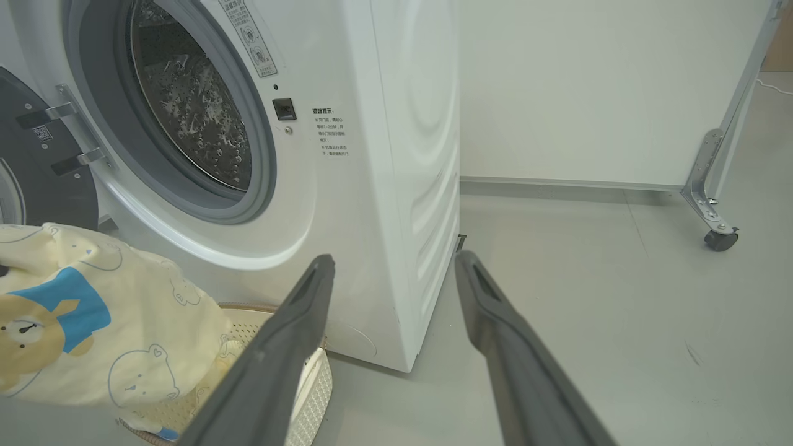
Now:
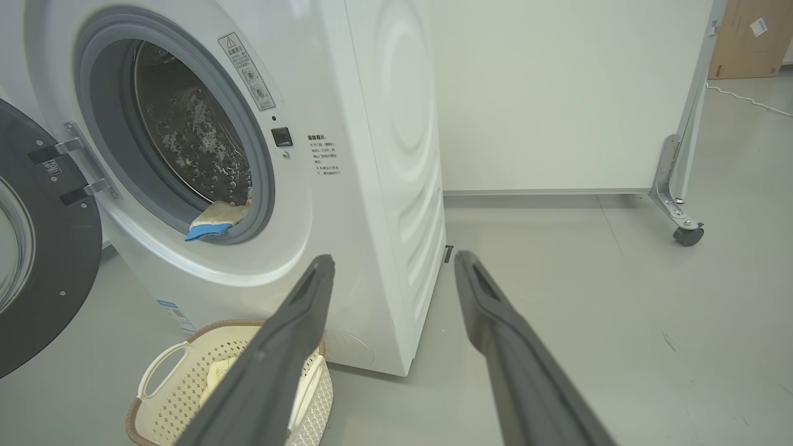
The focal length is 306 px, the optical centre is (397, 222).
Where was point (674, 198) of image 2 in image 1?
[707, 198]
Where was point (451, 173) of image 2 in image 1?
[469, 156]
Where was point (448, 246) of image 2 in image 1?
[461, 236]
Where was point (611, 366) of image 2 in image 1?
[630, 377]
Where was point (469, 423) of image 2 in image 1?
[474, 427]
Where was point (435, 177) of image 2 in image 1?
[453, 162]
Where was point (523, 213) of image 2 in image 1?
[543, 204]
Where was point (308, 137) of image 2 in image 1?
[314, 111]
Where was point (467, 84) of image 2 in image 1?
[493, 61]
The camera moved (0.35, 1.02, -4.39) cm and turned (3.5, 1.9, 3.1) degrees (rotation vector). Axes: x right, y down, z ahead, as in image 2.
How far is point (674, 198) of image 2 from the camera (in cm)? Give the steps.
In image 1: (707, 198)
Lens distortion: too large to triangulate
Depth by eye ≈ 89.6 cm
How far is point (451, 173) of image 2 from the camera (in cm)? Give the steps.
In image 1: (469, 156)
Lens distortion: small
Without the rotation = (469, 156) rotated by (-3.5, -1.9, -3.1) degrees = (455, 172)
Disparity in x = 455 - 451 = 4 px, too small to triangulate
Depth by eye ≈ 103.0 cm
